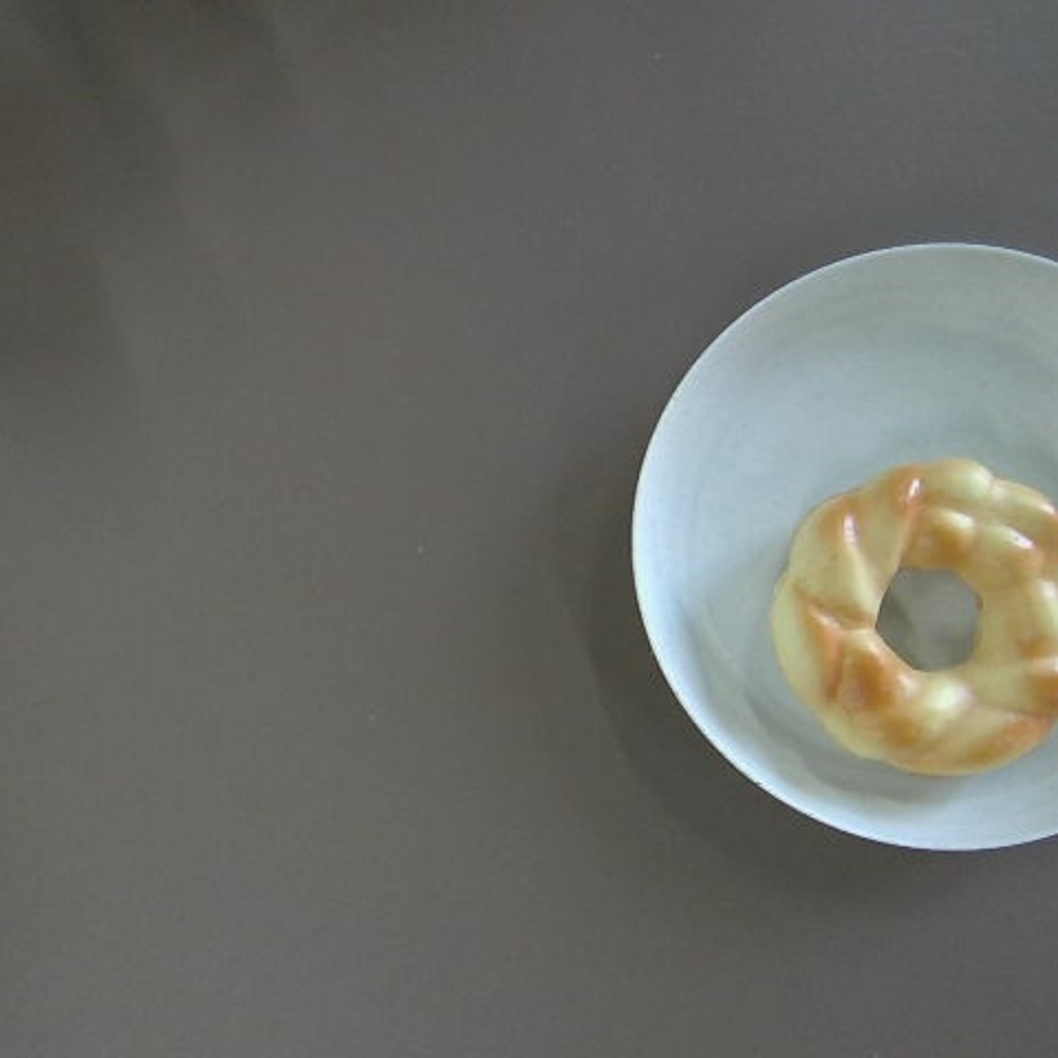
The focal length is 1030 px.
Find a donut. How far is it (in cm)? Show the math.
Location: (970, 717)
Endpoints: (870, 481), (1009, 759)
Size in the image = sqrt((1009 - 870)^2 + (759 - 481)^2) = 311 px
Real size: about 9.7 cm
Depth = focal length * real size / size in the image = 1030 * 9.7 / 311 = 32.1 cm
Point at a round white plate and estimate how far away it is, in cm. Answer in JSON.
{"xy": [891, 358], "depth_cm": 34.9}
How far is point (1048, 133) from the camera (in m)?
0.354
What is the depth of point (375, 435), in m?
0.374
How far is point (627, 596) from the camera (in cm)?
36.3
